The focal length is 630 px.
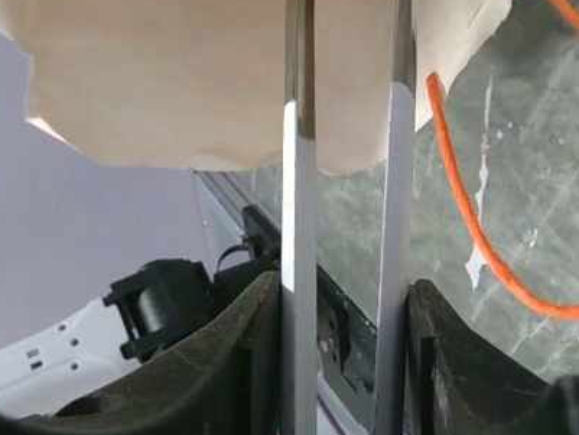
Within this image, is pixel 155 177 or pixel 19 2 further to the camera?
pixel 155 177

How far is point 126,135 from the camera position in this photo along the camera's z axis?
0.241 metres

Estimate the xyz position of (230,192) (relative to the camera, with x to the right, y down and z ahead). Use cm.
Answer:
(-6.3, -2.8, 71.3)

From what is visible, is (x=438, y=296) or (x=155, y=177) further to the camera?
(x=155, y=177)

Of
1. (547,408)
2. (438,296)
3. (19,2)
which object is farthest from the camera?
(19,2)

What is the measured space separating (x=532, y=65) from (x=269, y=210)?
39.3 centimetres

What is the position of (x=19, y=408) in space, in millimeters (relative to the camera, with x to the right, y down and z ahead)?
(-192, 137, 482)

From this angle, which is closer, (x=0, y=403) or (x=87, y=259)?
(x=0, y=403)

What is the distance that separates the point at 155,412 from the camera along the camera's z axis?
0.074 meters

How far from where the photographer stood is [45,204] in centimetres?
76.3

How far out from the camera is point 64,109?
0.769 feet

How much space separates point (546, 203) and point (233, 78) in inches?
5.55

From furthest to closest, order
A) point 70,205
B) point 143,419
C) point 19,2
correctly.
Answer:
point 70,205 > point 19,2 > point 143,419

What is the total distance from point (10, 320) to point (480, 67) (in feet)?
2.322

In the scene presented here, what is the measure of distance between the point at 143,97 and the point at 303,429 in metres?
0.167

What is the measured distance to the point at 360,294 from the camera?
1.511 ft

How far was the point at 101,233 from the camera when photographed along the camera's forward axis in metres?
0.808

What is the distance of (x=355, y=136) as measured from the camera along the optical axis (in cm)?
25.1

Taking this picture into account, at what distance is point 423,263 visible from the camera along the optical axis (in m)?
0.361

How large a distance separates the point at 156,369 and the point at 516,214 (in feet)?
0.705

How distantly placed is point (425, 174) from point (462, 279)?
0.197 ft

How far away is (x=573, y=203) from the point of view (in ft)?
0.770

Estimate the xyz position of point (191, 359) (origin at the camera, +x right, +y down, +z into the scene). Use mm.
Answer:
(-14, 21, 97)
